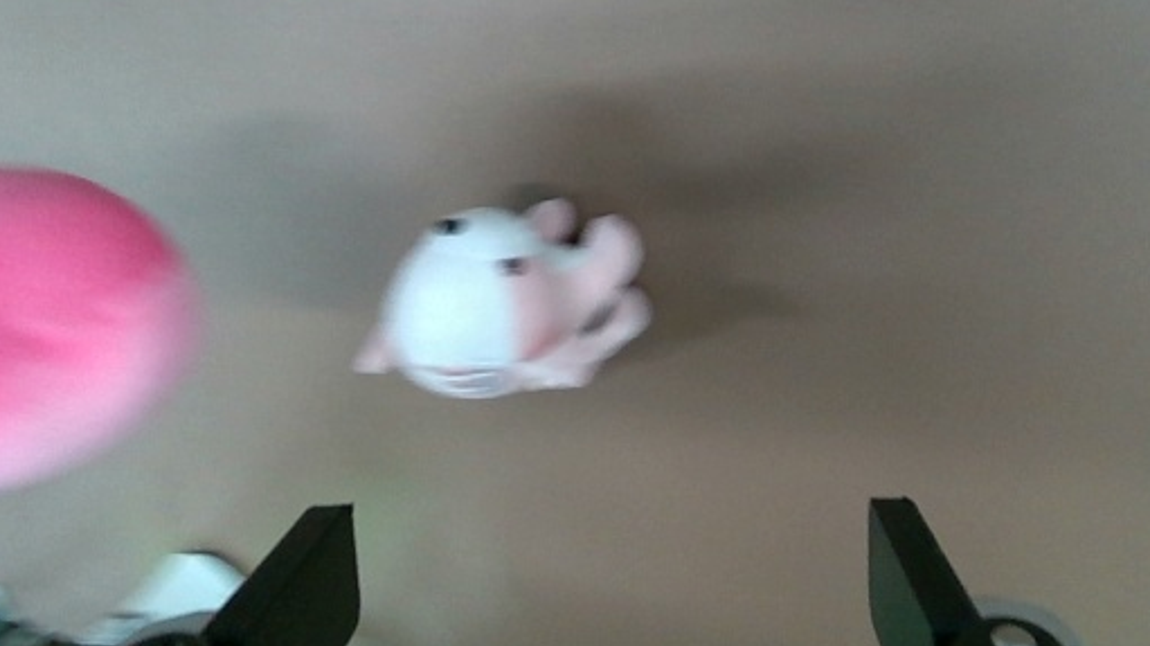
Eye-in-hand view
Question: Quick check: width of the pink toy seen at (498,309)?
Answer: About 10.5 cm

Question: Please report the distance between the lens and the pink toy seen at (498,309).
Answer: About 48.7 cm

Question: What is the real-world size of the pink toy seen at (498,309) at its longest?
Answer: About 16.3 cm

